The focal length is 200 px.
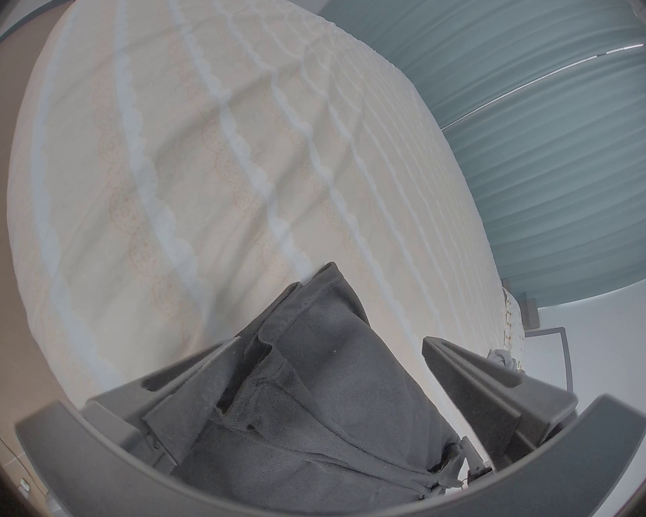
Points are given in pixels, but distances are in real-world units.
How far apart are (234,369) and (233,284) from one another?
0.173ft

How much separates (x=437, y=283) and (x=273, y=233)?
294mm

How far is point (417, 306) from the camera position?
0.255 m

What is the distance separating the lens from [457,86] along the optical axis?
898mm

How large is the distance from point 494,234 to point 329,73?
172.4cm

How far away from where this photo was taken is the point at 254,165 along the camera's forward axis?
145mm

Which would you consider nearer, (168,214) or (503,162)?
(168,214)

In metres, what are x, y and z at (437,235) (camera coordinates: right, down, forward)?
(0.231, -0.044, 0.358)

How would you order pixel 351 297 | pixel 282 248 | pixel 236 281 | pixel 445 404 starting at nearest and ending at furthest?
pixel 236 281 < pixel 282 248 < pixel 351 297 < pixel 445 404

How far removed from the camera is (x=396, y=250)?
0.247 meters

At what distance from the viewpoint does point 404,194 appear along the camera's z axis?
29.7 cm

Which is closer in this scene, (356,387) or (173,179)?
(173,179)

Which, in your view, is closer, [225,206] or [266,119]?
[225,206]

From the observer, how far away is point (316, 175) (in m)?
0.185

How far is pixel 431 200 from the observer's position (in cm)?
38.0

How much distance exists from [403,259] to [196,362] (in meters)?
0.249

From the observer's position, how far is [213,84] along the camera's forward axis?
0.125 meters

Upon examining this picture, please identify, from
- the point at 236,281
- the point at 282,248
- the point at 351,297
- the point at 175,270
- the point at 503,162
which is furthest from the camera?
the point at 503,162

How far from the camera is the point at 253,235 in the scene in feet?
0.445

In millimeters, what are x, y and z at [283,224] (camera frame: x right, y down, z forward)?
(-31, -27, 153)

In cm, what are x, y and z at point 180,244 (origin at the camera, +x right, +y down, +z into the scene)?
(-8.7, -0.7, 10.5)

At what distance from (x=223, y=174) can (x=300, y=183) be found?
68 mm

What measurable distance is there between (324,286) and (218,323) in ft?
0.272
